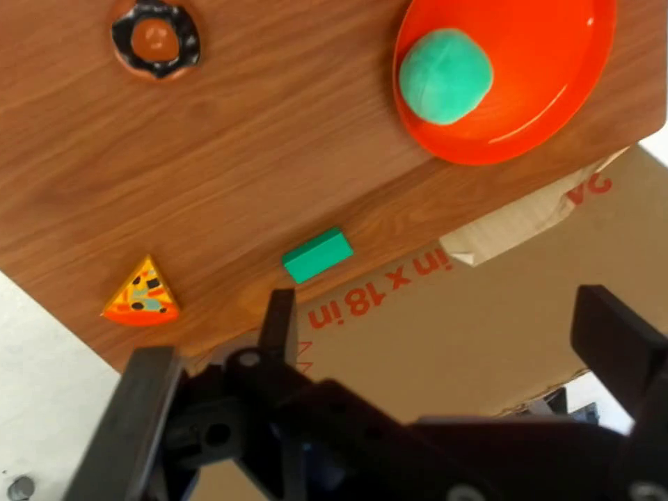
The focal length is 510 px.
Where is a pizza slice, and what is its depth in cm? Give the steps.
Pixel: (143, 298)
Edges: (124, 284), (168, 321)
Size in pixels = √((168 − 124)² + (321 − 284)²) = 57 px
Physical size ≈ 5.1 cm
Depth = focal length × physical size ÷ size in pixels = 510 × 5.1 ÷ 57 = 45.6 cm
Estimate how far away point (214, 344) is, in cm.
50.6
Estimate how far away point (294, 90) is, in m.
0.380
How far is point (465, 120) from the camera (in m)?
0.428
